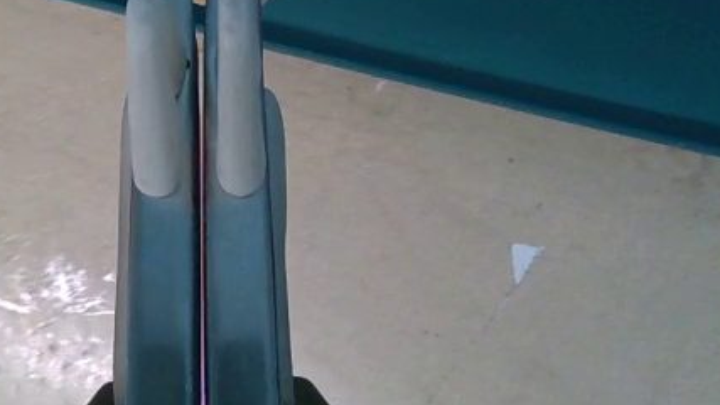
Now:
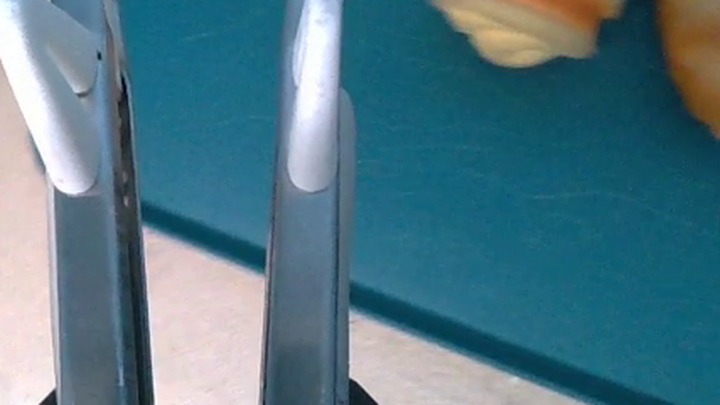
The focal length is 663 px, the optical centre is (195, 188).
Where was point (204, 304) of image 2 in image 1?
[37, 55]
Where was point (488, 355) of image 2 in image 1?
[351, 62]
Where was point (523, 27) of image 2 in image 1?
out of view
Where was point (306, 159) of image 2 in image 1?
moved
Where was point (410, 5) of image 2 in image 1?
out of view
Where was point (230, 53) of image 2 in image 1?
out of view
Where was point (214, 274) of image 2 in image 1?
[44, 17]
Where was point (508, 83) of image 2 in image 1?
out of view
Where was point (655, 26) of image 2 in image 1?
out of view
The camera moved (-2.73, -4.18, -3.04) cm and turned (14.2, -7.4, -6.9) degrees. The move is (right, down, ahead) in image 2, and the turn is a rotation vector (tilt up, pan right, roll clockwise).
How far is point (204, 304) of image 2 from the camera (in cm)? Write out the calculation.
In image 1: (37, 55)
Lens distortion: small
With the camera's turn undone = (37, 55) rotated by (-14.2, 7.4, 6.9) degrees = (134, 210)
Disparity in y = 210 − 304 = -94 px
Pixels from centre = 210 − 188 = 22 px
Depth = (focal length × move down − pixels from centre × move ahead) / disparity = (663 × (-4.18) − 22 × (-3.04)) / (-94) = (-2771.34 − (-66.88)) / (-94) = -2704.46 / (-94) = 28.8 cm
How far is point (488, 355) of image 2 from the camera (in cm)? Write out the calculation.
In image 1: (351, 62)
Lens distortion: small
With the camera's turn undone = (351, 62) rotated by (-14.2, 7.4, 6.9) degrees = (447, 251)
Disparity in y = 251 − 355 = -104 px
Pixels from centre = 251 − 188 = 63 px
Depth = (focal length × move down − pixels from centre × move ahead) / disparity = (663 × (-4.18) − 63 × (-3.04)) / (-104) = (-2771.34 − (-191.52)) / (-104) = -2579.82 / (-104) = 24.8 cm
